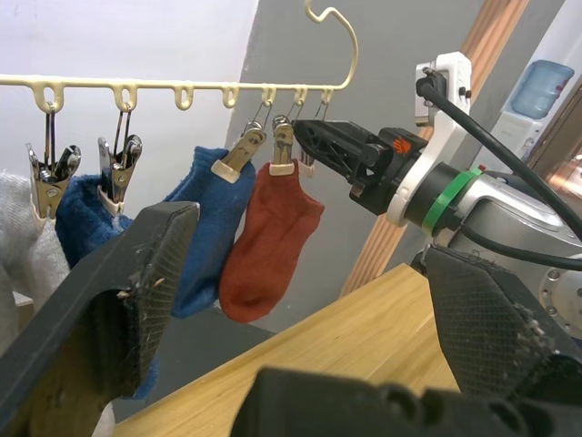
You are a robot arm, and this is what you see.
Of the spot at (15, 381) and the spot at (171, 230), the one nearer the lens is the spot at (15, 381).
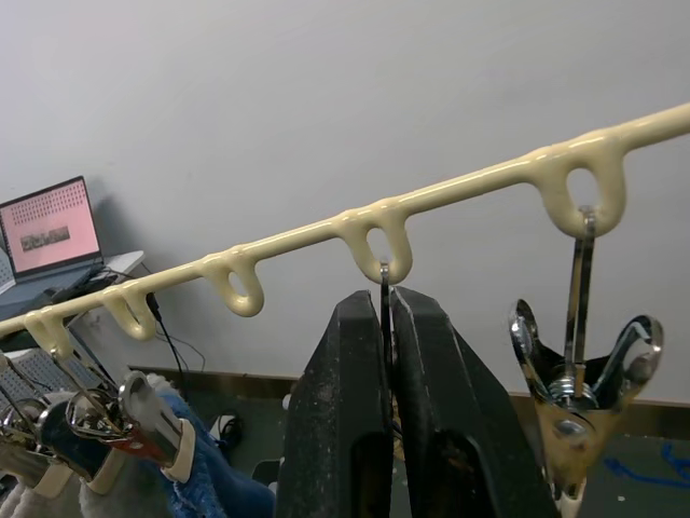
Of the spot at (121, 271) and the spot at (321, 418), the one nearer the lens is the spot at (321, 418).
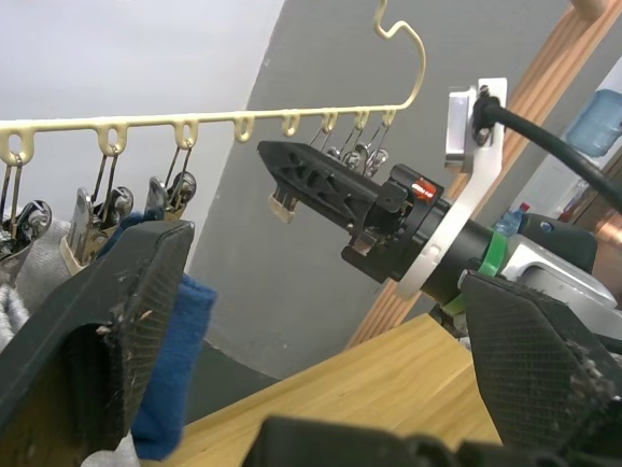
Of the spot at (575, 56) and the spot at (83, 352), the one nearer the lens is the spot at (83, 352).
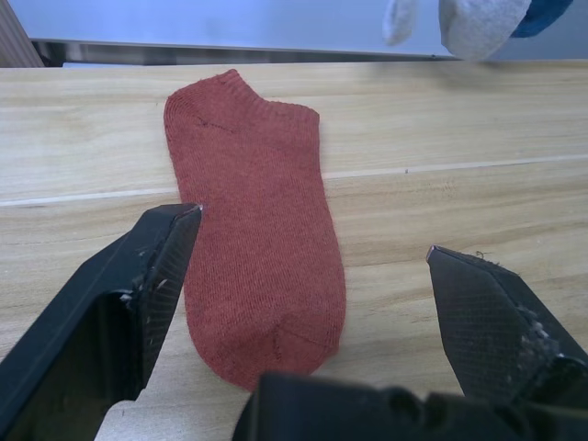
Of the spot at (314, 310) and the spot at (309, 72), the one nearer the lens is the spot at (314, 310).
